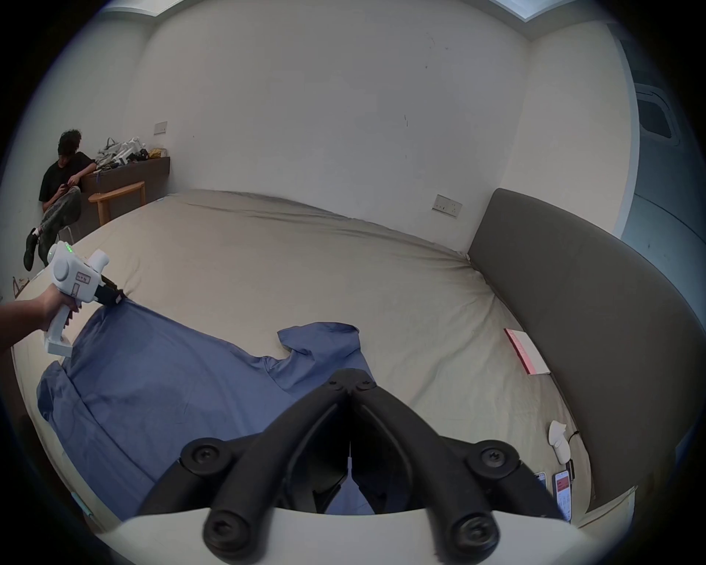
Okay, the spot at (200, 415) versus the spot at (250, 128): which one's closer to the camera?
the spot at (200, 415)
Okay, the spot at (523, 220) versus the spot at (466, 415): which one's closer to the camera?
the spot at (466, 415)
Okay, the spot at (438, 274) versus the spot at (188, 395): which one's closer to the camera?
the spot at (188, 395)
Find the depth of the spot at (377, 114).
887 millimetres
What distance is there between the spot at (438, 274) and the spot at (250, 128)?
1334 millimetres
Any idea how far the spot at (466, 415) is from the spot at (200, 415)?
477 millimetres
